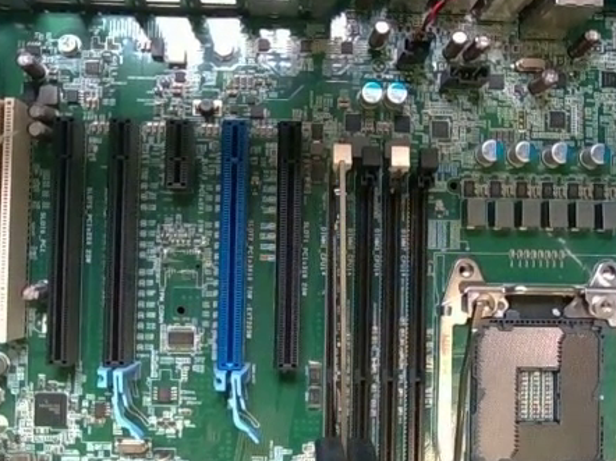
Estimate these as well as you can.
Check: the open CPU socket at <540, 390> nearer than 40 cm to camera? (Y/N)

Y

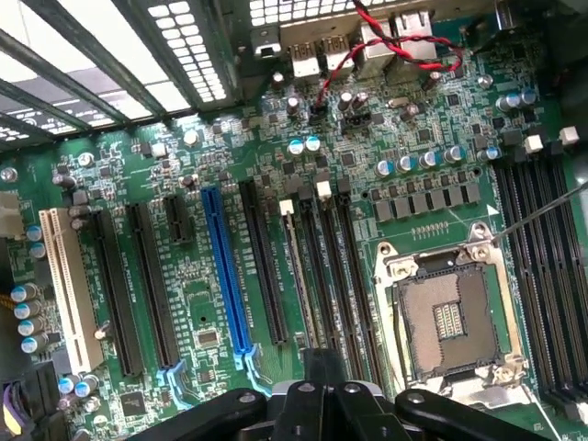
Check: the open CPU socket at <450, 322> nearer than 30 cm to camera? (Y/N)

Y

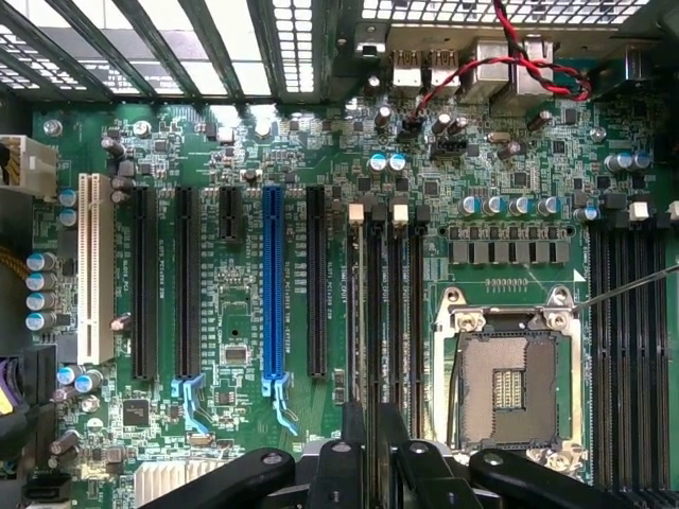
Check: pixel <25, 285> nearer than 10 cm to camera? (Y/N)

N

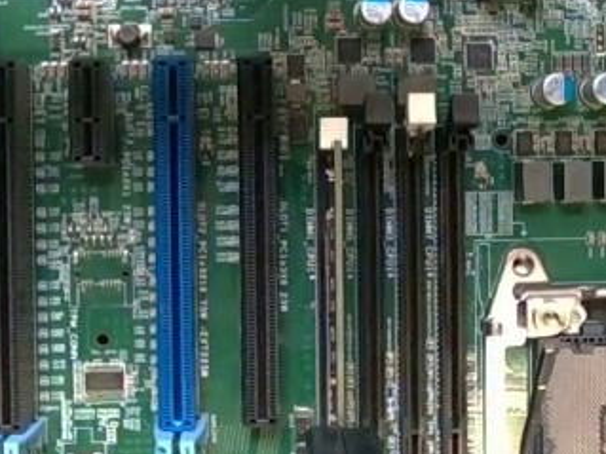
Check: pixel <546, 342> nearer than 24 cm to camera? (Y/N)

Y

